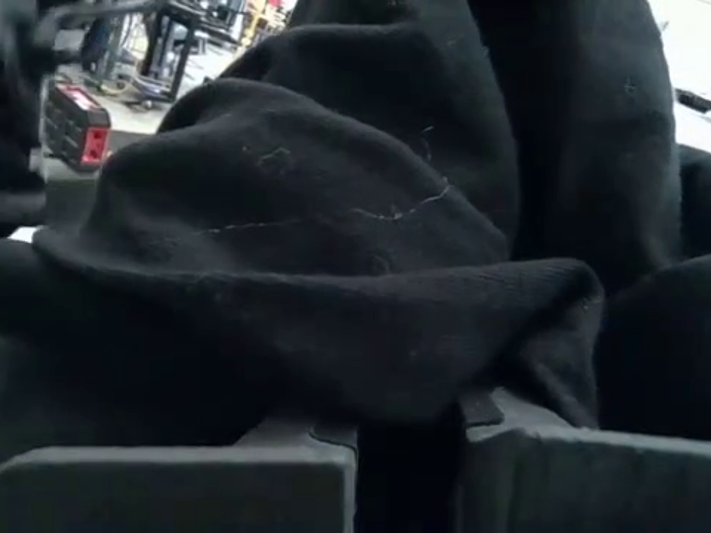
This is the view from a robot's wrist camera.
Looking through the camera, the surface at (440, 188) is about 0.107 m away.
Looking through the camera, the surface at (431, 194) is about 0.106 m away.
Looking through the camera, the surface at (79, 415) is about 0.092 m away.
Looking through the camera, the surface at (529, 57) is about 0.141 m away.
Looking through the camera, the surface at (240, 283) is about 0.081 m away.
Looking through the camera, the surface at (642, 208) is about 0.137 m away.
